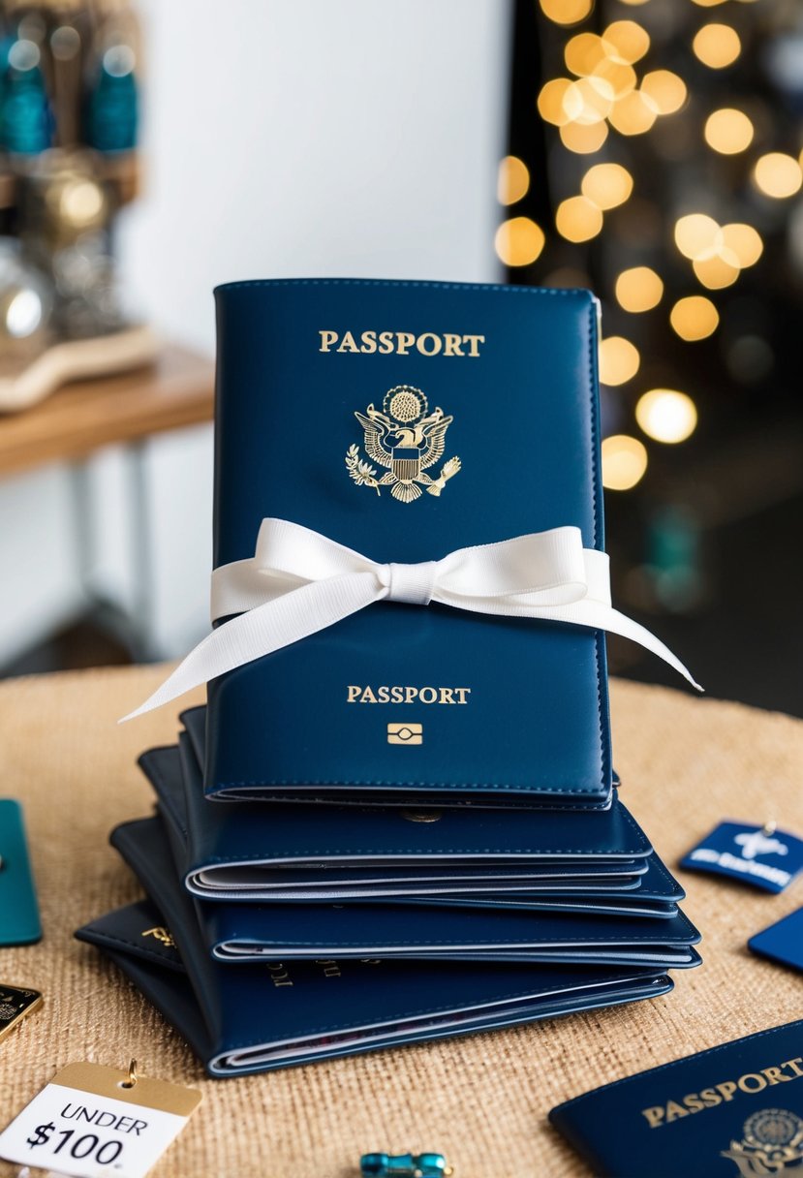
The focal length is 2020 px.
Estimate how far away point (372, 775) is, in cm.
49.6
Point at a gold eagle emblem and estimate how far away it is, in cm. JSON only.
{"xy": [403, 446], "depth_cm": 53.3}
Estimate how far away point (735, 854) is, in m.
0.586
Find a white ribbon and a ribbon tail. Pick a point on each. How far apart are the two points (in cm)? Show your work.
White ribbon: at (355, 581), depth ≈ 51.5 cm
Ribbon tail: at (267, 632), depth ≈ 51.4 cm
Gap in the image plane ≈ 2.6 cm
Depth gap = 51.5 - 51.4 = 0.1 cm
Distance = √(gap in the image plane² + depth gap²) = √(2.6² + 0.1²) = 2.6 cm
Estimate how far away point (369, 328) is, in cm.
54.2
